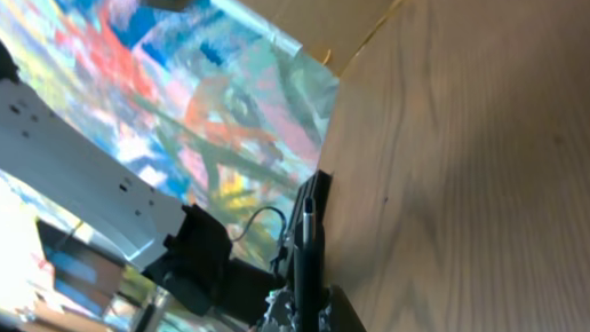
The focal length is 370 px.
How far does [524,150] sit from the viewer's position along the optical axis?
0.246m

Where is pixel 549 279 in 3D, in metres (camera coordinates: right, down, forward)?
(0.131, 0.059, 0.185)

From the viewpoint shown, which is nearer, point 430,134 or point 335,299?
point 335,299

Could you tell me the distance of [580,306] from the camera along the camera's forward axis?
0.547 ft

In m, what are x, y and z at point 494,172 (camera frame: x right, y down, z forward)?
(0.142, 0.005, 0.260)

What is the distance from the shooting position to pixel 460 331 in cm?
21.6

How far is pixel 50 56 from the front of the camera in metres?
1.036

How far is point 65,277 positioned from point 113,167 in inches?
82.82

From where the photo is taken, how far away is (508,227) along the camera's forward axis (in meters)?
0.225

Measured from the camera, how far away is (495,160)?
265 mm

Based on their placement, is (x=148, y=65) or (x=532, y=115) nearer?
(x=532, y=115)

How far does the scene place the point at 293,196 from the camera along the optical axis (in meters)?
1.214

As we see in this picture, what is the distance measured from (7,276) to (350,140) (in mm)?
3138

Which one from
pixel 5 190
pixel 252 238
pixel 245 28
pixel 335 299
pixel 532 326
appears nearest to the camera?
pixel 335 299

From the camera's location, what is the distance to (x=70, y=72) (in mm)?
1060

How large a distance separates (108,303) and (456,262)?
2.241 metres

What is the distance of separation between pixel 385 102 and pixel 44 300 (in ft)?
11.036

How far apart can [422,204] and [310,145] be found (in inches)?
28.61

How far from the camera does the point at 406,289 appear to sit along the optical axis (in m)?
0.277

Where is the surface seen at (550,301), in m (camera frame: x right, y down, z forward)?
(0.127, 0.067, 0.179)

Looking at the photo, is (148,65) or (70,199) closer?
(70,199)

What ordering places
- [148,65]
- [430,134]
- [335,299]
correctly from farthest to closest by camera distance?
[148,65] → [430,134] → [335,299]

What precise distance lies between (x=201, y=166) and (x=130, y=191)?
0.878 metres
